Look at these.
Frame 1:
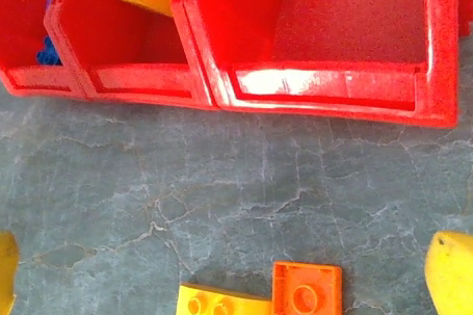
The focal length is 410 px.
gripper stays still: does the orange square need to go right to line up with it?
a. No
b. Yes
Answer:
a
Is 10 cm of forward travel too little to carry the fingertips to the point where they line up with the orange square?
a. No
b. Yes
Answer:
a
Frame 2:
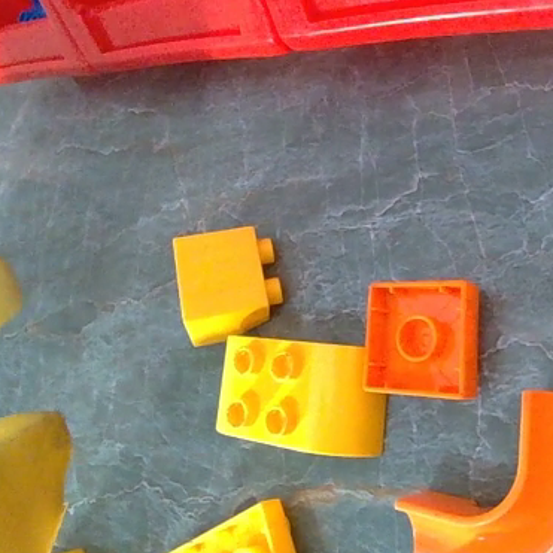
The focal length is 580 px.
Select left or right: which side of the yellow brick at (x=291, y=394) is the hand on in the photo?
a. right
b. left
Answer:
a
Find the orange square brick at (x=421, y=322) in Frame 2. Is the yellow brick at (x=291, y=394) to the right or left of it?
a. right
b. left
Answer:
b
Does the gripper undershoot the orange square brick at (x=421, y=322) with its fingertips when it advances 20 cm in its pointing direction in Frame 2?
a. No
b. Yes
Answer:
a
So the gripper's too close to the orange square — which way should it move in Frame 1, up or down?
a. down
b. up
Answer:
b
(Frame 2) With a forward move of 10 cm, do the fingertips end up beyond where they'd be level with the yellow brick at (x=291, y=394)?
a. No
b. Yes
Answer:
b
